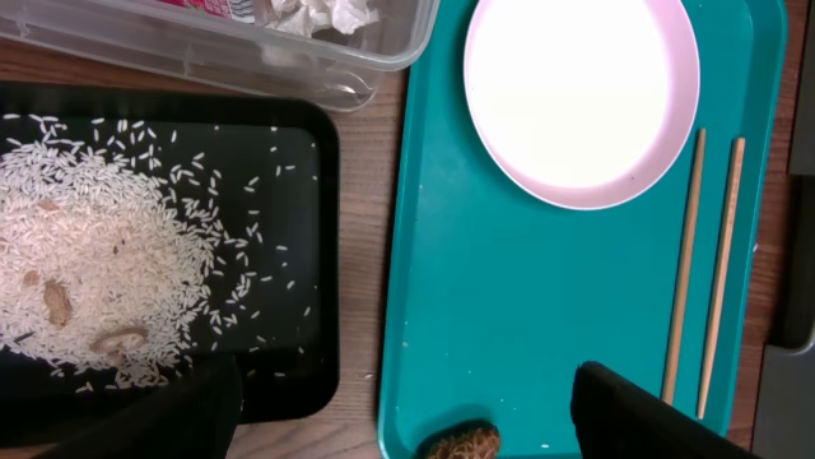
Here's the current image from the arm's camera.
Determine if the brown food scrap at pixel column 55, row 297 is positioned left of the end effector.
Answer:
yes
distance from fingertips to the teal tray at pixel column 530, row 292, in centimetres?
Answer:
23.8
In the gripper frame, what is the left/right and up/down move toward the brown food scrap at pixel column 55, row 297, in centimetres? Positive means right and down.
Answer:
-20.5, 6.8
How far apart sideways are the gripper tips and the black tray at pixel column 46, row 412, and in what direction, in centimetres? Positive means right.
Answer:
-21.3
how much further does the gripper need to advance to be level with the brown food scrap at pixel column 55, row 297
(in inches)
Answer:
4.9
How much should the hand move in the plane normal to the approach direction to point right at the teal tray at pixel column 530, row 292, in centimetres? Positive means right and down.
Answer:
9.2, 10.8
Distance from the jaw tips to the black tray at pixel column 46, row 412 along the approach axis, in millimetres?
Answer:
99
